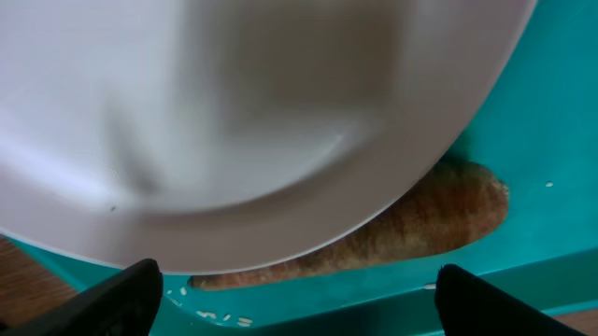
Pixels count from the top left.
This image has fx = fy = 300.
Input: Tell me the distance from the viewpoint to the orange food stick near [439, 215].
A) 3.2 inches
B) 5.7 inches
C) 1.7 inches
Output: A
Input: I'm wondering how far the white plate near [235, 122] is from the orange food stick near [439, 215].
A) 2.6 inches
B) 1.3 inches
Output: A
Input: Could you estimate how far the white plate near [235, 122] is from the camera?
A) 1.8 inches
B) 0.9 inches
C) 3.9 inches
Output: C
